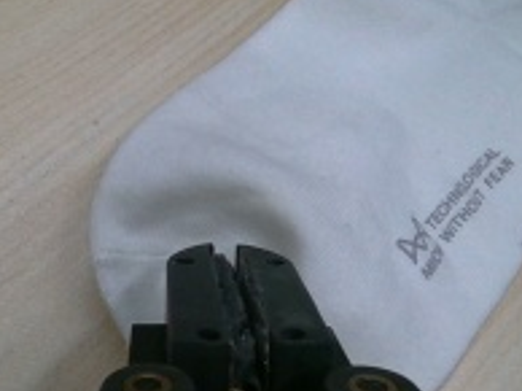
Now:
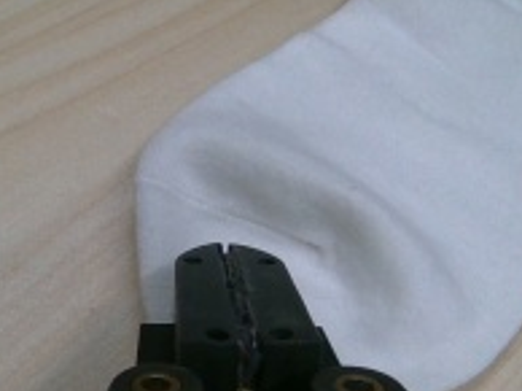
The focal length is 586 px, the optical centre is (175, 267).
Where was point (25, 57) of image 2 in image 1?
out of view
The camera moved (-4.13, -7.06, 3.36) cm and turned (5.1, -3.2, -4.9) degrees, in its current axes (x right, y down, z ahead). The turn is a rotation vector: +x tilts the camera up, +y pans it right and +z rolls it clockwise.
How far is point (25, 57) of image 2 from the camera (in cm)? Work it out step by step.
Match in image 1: out of view, so can't triangulate
Depth ≈ 14.0 cm
